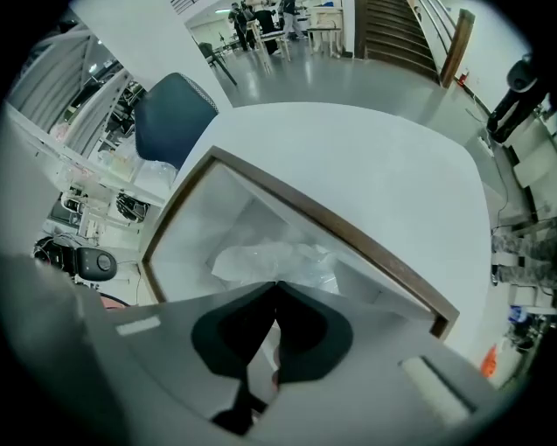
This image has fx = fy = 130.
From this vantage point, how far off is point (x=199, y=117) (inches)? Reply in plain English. The depth of point (x=199, y=117) is 15.9 inches.
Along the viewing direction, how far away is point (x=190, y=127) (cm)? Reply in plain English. From where the picture was taken, point (x=190, y=127) is about 42.1 centimetres away.
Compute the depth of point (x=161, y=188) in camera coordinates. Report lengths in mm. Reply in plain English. The depth of point (x=161, y=188) is 616 millimetres.
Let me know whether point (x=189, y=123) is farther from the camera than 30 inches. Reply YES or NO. NO
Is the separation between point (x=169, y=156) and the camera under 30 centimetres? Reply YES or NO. NO
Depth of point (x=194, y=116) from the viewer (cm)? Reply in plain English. Point (x=194, y=116) sits 39.6 centimetres from the camera.
